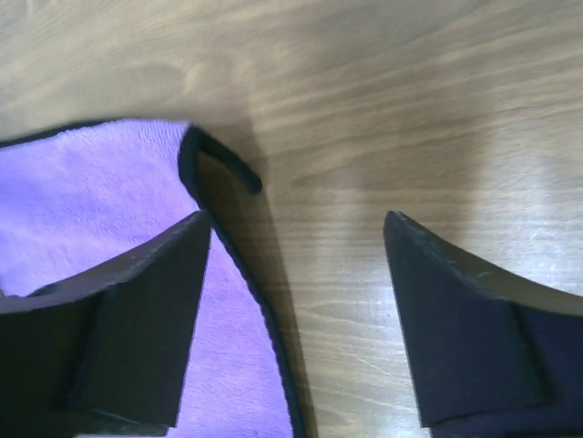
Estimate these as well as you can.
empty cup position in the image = No empty cup visible
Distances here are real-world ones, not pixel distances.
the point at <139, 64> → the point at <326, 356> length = 24.1 centimeters
